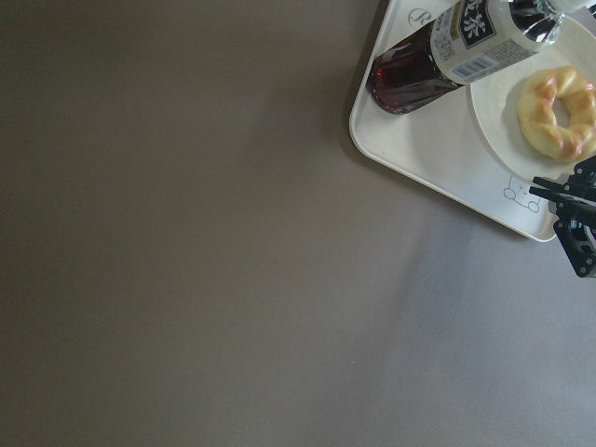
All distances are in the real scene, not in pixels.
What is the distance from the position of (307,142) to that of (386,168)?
0.297 feet

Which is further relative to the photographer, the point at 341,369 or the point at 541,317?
the point at 541,317

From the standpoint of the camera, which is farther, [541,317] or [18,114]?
[541,317]

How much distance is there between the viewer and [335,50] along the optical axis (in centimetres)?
43.3

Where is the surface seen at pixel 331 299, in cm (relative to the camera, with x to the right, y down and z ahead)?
(3.3, 7.2, 42.6)

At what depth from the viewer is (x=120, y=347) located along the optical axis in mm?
354

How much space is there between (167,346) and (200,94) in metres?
0.221

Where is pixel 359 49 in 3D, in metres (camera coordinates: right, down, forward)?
(0.063, -0.180, 0.443)

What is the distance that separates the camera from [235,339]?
389 millimetres

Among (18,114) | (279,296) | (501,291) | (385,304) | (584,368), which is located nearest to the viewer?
(18,114)

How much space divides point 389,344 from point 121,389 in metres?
0.257

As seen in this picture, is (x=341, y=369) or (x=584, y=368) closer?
(x=341, y=369)

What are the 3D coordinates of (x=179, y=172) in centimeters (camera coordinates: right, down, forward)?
(-10.3, -4.6, 37.5)

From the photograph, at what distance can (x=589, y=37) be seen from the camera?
1.573 feet

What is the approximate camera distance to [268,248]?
40.3cm

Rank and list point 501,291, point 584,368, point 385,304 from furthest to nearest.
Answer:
point 584,368, point 501,291, point 385,304

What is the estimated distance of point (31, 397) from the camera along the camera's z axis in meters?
0.330

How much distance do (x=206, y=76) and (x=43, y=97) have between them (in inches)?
5.15

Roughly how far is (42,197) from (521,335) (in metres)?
0.522

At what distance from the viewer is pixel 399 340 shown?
0.453 metres

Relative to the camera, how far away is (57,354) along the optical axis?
337 mm

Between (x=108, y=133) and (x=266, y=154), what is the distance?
0.136m

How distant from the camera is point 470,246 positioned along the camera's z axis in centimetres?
49.1
